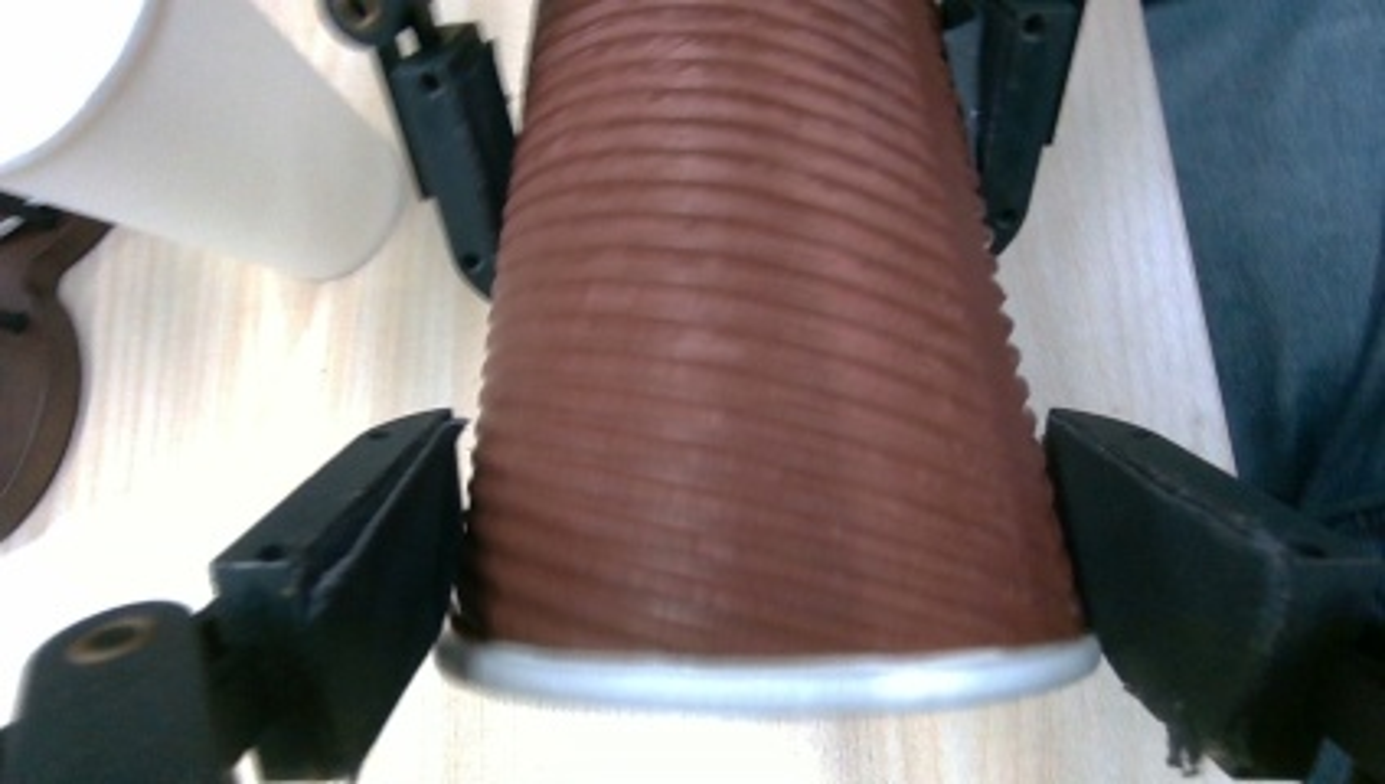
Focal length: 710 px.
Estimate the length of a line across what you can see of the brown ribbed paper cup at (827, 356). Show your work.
Actual size ≈ 5.9 cm
Endpoints: (491, 356), (1014, 356)
Apparent size = 1014 - 491 = 523 px
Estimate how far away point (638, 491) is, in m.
0.066
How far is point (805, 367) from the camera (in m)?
0.067
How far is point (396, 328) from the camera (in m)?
0.214
